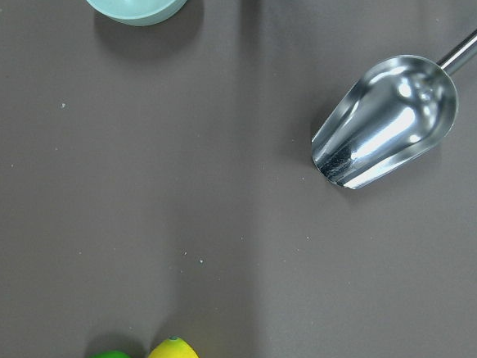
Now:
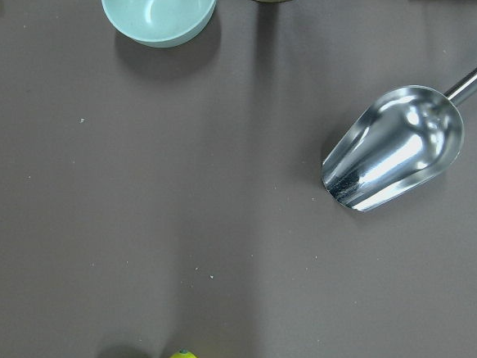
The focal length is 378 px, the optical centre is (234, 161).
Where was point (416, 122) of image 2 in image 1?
[409, 94]
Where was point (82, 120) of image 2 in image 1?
[63, 105]
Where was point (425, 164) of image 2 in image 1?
[419, 137]
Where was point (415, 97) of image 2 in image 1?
[406, 67]
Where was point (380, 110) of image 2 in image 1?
[371, 82]
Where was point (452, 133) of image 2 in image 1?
[446, 105]
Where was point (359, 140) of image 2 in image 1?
[349, 115]
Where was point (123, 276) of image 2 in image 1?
[111, 263]
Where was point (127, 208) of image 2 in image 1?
[112, 194]
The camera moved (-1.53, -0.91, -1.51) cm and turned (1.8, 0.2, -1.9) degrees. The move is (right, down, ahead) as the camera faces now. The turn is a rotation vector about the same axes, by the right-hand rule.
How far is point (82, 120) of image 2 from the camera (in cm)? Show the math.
Same point in image 1: (63, 105)
Lens distortion: small
Without the rotation = (63, 105) rotated by (-1.8, -0.2, 1.9) degrees = (64, 111)
Disparity in x = 64 - 82 = -18 px
Pixels from centre = 64 - 234 = -170 px
Depth = (focal length * move right - pixels from centre * move ahead) / disparity = (378 * (-1.53) - (-170) * (-1.51)) / (-18) = (-578.34 - 256.7) / (-18) = -835.04 / (-18) = 46.4 cm
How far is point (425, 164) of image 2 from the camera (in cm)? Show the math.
Same point in image 1: (419, 137)
Lens distortion: small
Without the rotation = (419, 137) rotated by (-1.8, -0.2, 1.9) degrees = (418, 155)
Disparity in y = 155 - 164 = -9 px, too small to triangulate
Depth by eye: about 39.2 cm
